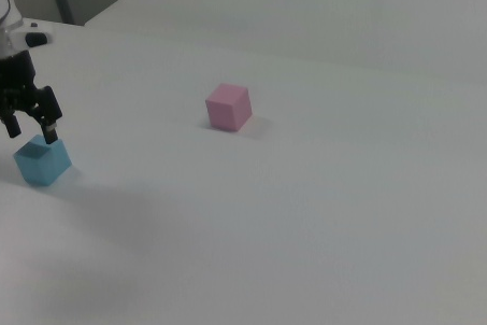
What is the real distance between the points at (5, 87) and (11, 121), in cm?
11.2
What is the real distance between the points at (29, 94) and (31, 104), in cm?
2.7
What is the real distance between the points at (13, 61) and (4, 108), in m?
0.109
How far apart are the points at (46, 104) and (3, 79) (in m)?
0.079
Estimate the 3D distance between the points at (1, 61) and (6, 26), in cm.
7.1
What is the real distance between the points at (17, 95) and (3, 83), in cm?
4.0
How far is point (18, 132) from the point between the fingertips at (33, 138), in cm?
4.4
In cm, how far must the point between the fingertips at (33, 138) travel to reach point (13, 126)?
4.7
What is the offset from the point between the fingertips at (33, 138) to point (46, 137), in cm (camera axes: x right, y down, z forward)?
3.7, -0.5, -3.8
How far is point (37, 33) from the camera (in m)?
1.064
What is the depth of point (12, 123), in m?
1.171
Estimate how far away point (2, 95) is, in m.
1.128
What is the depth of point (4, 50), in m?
1.049
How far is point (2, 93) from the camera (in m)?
1.125
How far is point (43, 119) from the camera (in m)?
1.109
